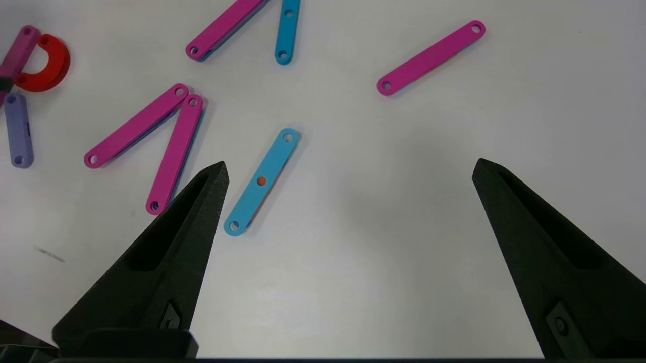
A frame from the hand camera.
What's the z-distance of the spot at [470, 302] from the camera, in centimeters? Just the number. 30.1
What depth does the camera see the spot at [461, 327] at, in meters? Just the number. 0.298
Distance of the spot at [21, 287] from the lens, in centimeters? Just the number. 32.9
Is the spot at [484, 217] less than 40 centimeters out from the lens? Yes.
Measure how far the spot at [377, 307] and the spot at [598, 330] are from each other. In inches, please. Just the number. 10.0
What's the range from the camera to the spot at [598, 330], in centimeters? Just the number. 6.6
